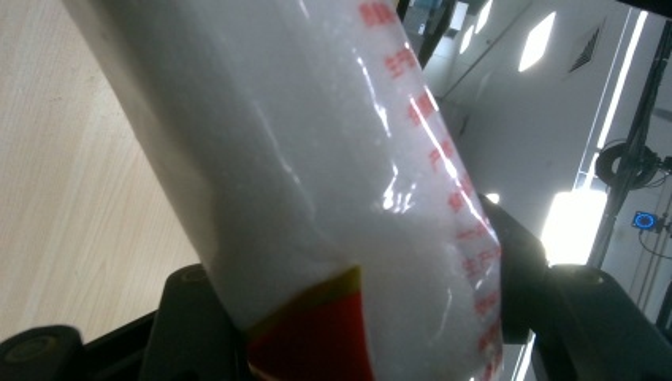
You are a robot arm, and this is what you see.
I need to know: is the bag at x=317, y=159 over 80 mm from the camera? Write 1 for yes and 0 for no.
0
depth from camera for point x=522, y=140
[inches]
approx. 124.2 in
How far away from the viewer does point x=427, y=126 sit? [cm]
approx. 6.7 cm
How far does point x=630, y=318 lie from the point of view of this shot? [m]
approx. 0.061 m
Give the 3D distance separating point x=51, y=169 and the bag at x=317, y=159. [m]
approx. 0.239 m
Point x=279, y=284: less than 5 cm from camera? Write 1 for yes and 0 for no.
0
